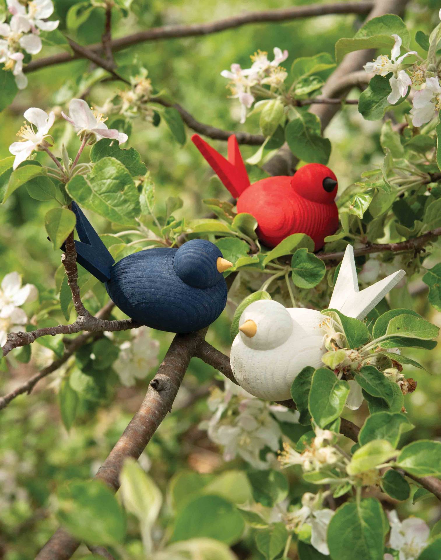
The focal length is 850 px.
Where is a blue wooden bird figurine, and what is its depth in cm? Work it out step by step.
Location: (159, 280)
Opposite edges: (77, 251), (225, 303)
Apparent size = sqrt((225 - 77)^2 + (303 - 251)^2) = 157 px
Physical size ≈ 10.7 cm
Depth = focal length * physical size / apparent size = 850 * 10.7 / 157 = 57.9 cm
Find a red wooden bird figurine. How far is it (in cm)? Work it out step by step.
Location: (279, 196)
Opposite edges: (191, 139), (338, 225)
Apparent size = sqrt((338 - 191)^2 + (225 - 139)^2) = 170 px
Physical size ≈ 12.8 cm
Depth = focal length * physical size / apparent size = 850 * 12.8 / 170 = 64.0 cm
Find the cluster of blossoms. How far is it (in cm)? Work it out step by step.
Location: (46, 122)
Opposite edges: (9, 147), (105, 119)
Apparent size = sqrt((105 - 9)^2 + (147 - 119)^2) = 100 px
Physical size ≈ 6.3 cm
Depth = focal length * physical size / apparent size = 850 * 6.3 / 100 = 53.5 cm
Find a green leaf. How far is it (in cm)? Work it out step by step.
Location: (140, 497)
Opposite edges: (129, 458), (150, 551)
Apparent size = sqrt((150 - 129)^2 + (551 - 458)^2) = 95 px
Physical size ≈ 4.6 cm
Depth = focal length * physical size / apparent size = 850 * 4.6 / 95 = 41.2 cm
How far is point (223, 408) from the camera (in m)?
0.759
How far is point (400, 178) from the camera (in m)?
0.652
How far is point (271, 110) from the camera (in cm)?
70.0
